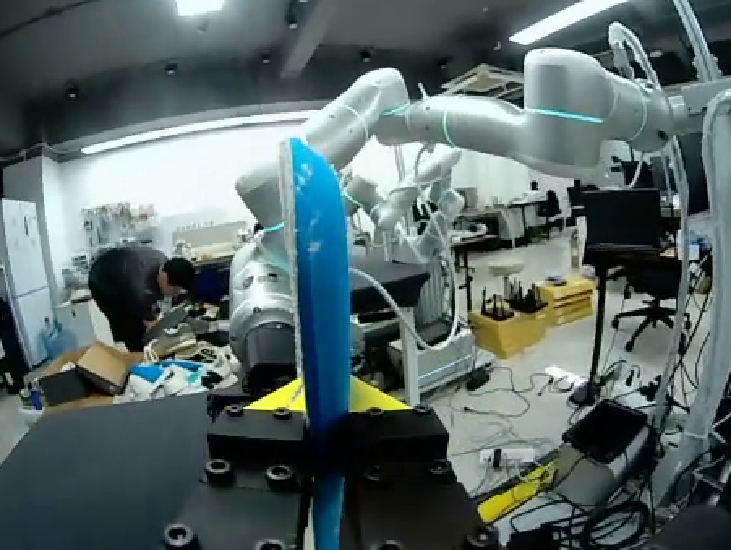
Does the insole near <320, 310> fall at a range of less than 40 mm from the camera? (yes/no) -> No
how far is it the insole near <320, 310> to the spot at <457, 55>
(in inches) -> 226.8 in
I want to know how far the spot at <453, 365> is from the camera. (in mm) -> 1812 mm
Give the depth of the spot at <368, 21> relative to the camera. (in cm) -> 332.2 cm
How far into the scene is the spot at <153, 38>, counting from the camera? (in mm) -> 2471 mm
